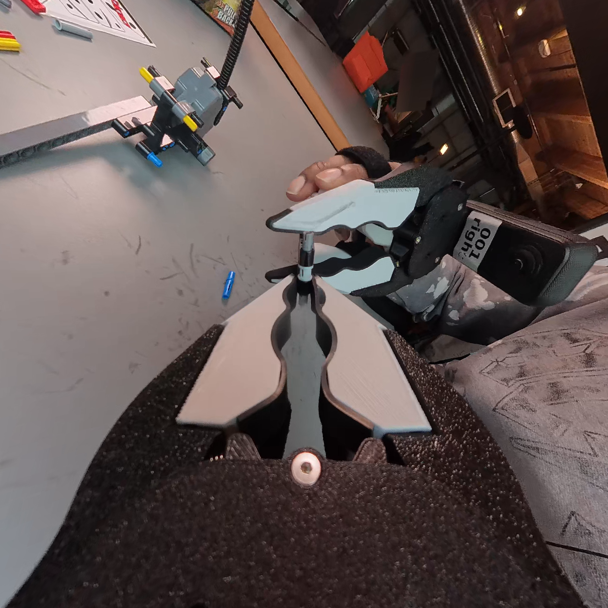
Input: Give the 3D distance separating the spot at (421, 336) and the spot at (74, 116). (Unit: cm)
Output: I'd say 49.4cm.
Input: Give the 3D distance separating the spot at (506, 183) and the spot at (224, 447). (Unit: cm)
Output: I'd say 651.4cm.
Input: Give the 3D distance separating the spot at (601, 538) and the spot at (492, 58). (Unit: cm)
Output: I'd say 656.2cm.
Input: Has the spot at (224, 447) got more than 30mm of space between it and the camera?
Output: Yes
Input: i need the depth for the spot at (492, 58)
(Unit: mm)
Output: I'd estimate 4235mm.
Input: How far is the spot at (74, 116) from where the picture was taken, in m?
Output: 0.140m from the camera.
